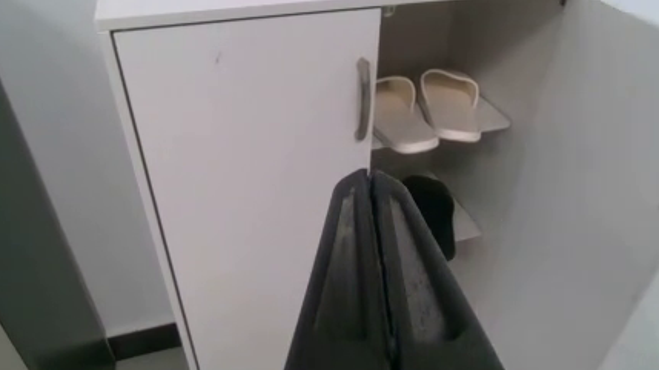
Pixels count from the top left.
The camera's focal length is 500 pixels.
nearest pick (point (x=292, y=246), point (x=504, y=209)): point (x=292, y=246)
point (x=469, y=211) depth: 839 mm
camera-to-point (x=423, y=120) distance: 663 mm
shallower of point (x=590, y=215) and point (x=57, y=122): point (x=590, y=215)
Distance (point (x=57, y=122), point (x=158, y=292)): 376 mm
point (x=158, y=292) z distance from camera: 941 mm
